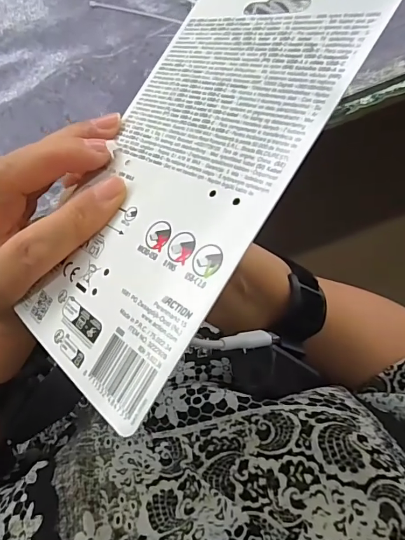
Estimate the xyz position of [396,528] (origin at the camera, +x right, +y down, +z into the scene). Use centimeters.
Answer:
(8.4, 11.3, 20.6)

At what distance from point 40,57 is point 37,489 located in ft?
1.119

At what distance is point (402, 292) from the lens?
217.8 centimetres

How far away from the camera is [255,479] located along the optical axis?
240mm

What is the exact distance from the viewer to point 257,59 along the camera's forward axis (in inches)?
6.72

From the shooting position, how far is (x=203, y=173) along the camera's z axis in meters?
0.161

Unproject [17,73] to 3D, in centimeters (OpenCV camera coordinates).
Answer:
(-16.6, -17.6, 36.2)

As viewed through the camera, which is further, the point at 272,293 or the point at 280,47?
the point at 272,293

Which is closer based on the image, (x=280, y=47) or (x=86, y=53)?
(x=280, y=47)

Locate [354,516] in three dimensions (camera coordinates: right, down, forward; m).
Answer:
(0.069, 0.114, 0.214)

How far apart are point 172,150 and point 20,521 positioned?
0.666ft

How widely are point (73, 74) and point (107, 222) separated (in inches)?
10.07

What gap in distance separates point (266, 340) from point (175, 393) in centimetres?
8.4

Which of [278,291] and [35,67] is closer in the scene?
[278,291]

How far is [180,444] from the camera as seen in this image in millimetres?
268

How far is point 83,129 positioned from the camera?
0.191 m

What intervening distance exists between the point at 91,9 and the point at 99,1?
1.0 centimetres

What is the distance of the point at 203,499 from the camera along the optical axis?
0.226m

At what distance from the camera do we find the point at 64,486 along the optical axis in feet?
0.747

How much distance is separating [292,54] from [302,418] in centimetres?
18.5

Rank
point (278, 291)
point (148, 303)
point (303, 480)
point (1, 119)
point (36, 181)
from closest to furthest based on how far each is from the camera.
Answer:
1. point (148, 303)
2. point (36, 181)
3. point (303, 480)
4. point (278, 291)
5. point (1, 119)

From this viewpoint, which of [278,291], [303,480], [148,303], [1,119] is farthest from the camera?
[1,119]

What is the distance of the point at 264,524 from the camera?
0.220 metres
